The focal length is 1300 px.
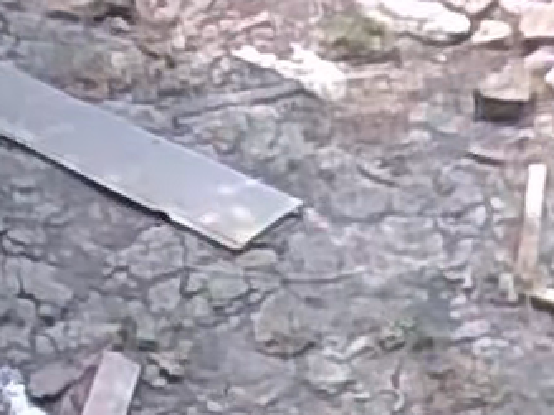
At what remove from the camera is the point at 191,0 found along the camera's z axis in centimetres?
176.4

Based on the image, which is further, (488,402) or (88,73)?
(88,73)

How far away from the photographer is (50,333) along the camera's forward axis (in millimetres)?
1259

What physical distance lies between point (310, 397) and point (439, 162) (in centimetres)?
41.0

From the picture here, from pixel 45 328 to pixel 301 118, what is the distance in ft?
1.569

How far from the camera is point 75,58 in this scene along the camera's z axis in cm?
167.2

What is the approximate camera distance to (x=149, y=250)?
1.369 meters

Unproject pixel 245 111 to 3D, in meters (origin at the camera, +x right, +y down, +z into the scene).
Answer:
(-0.039, -0.117, 1.594)

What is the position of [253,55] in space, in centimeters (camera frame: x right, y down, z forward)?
(-3.1, -19.4, 168.0)

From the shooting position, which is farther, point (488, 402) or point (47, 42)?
point (47, 42)

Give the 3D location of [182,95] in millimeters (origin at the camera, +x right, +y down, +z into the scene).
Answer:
(-117, -139, 1611)

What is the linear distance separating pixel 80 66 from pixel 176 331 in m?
0.497

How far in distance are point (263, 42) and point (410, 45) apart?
18.8 cm

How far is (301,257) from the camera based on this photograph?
1385mm

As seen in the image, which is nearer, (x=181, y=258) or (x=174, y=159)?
(x=181, y=258)

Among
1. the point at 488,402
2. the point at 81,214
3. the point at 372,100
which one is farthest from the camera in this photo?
the point at 372,100

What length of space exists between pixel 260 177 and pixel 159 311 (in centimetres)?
25.4

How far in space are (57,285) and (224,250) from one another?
0.181 meters

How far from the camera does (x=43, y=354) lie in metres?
1.239

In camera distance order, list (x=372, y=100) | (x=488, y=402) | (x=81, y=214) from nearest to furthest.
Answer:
(x=488, y=402) < (x=81, y=214) < (x=372, y=100)

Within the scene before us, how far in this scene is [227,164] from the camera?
1512 millimetres

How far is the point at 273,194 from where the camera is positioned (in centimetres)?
146.6

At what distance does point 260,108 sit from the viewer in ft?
5.279
